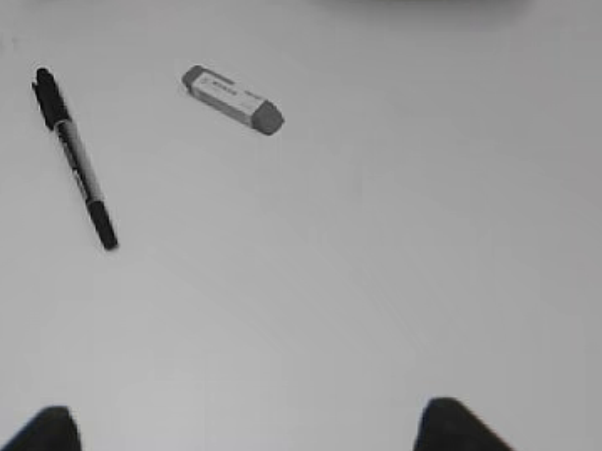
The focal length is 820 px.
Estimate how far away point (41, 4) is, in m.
0.532
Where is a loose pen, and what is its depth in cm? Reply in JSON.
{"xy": [77, 155], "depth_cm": 44.9}
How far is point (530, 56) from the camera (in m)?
0.478
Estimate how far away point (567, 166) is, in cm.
43.3
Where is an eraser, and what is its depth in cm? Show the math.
Location: (232, 101)
Opposite edges: (184, 74), (280, 125)
Size in the image = √((280 - 184)² + (125 - 74)²) = 109 px
Real size ≈ 6.6 cm
Distance from the camera = focal length · real size / size in the image = 820 · 6.6 / 109 = 49.7 cm
